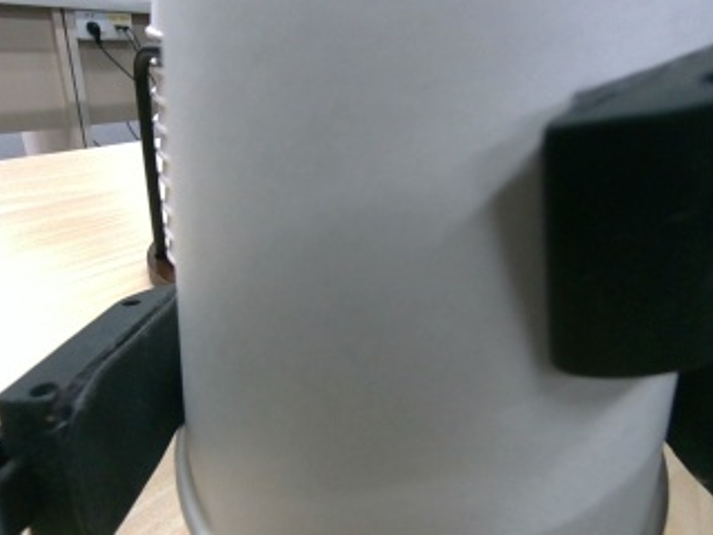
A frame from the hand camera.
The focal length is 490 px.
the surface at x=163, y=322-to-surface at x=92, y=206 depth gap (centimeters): 28.9
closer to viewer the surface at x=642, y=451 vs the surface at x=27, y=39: surface at x=642, y=451
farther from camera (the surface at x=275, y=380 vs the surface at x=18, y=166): surface at x=18, y=166
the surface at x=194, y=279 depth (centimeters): 6.0
